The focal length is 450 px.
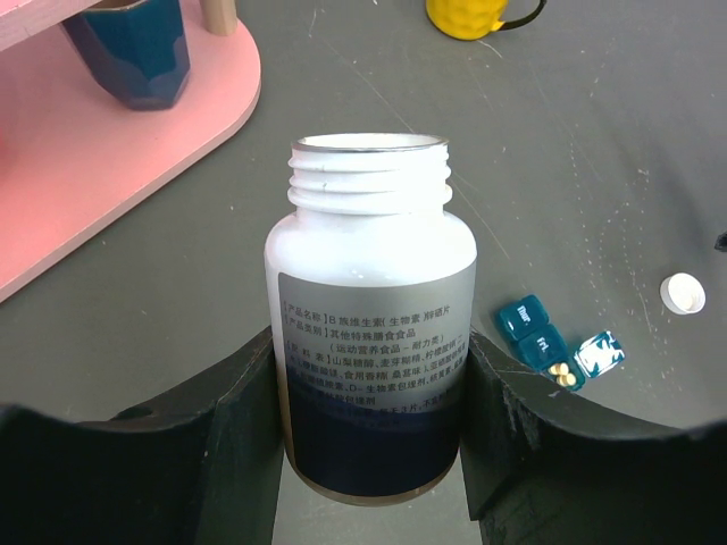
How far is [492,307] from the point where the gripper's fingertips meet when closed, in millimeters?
274

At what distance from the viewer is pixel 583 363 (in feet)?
1.221

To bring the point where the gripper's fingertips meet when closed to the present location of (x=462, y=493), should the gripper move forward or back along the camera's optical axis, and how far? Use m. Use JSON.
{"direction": "forward", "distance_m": 0.197}

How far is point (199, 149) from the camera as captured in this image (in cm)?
37.4

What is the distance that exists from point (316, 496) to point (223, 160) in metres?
0.292

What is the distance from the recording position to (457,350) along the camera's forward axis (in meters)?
0.108

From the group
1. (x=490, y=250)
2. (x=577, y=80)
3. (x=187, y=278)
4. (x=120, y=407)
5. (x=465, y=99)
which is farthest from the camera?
(x=577, y=80)

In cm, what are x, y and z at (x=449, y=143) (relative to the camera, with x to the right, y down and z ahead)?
(8.1, -13.1, 44.8)

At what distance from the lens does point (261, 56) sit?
44.2 cm

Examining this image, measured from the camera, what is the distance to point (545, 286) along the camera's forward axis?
0.415m

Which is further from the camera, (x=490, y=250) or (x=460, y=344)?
(x=490, y=250)

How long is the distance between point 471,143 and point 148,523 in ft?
1.471

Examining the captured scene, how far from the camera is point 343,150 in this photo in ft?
0.288

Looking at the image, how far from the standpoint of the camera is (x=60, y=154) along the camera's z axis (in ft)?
1.142

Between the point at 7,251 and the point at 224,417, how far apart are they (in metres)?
0.343

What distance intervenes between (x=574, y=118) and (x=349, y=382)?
0.491 metres

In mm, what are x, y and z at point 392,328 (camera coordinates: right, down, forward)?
(5, 12, 95)

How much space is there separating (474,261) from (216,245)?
311 millimetres

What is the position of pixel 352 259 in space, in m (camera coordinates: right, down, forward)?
(-0.003, -0.003, 0.092)

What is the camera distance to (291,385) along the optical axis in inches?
4.32

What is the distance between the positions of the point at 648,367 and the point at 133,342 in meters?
0.447

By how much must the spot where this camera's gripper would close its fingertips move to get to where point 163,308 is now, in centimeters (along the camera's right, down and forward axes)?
(-16.5, 0.9, 20.2)

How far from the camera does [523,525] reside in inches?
3.10

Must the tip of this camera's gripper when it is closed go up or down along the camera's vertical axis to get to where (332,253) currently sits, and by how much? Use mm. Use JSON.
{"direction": "up", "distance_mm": 23}

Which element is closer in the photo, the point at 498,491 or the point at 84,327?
the point at 498,491

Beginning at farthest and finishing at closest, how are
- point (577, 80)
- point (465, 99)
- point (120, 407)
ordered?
point (577, 80)
point (465, 99)
point (120, 407)

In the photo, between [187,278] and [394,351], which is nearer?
[394,351]
